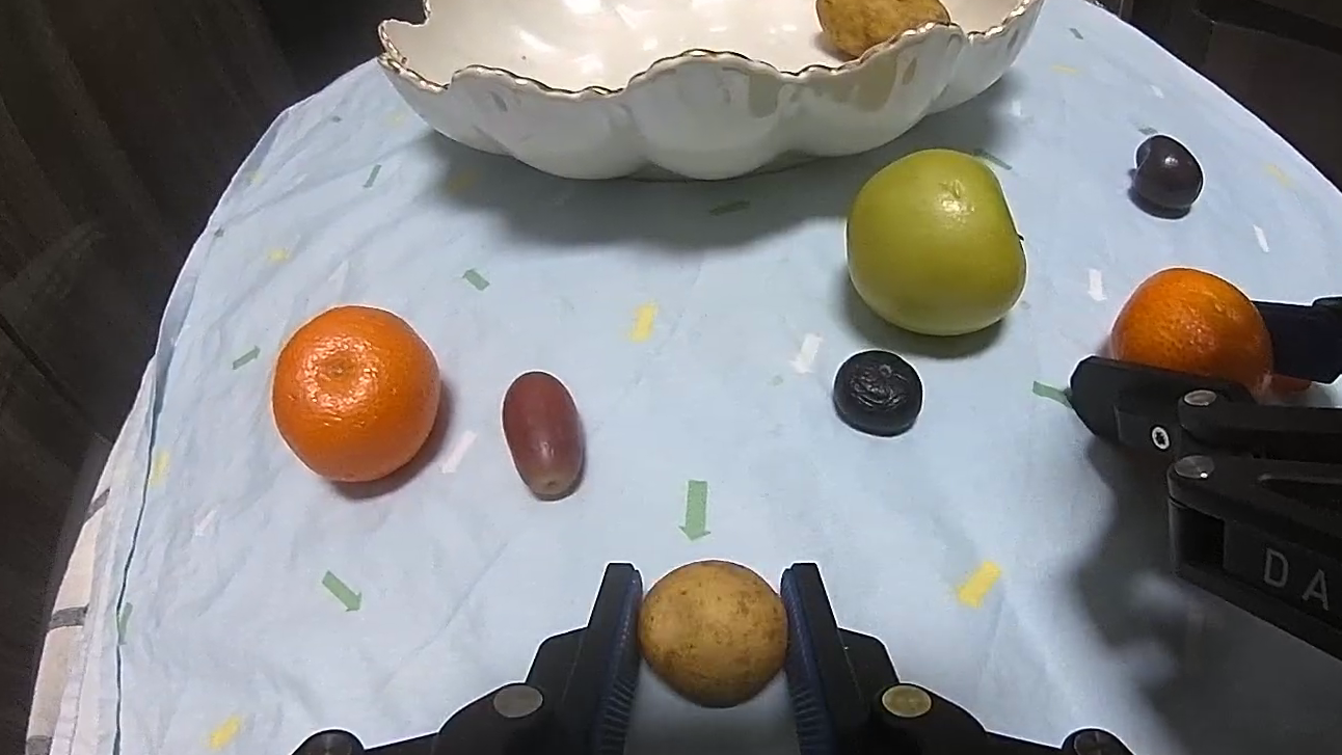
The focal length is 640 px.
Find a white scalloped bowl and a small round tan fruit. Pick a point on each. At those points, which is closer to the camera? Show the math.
White scalloped bowl: at (570, 63), depth ≈ 28.3 cm
Small round tan fruit: at (708, 625), depth ≈ 10.1 cm
Comparison: 10.1 < 28.3
Answer: small round tan fruit
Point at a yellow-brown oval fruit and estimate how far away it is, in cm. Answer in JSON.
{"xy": [859, 7], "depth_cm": 22.4}
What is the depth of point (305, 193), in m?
0.26
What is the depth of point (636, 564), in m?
0.14
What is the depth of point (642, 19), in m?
0.30
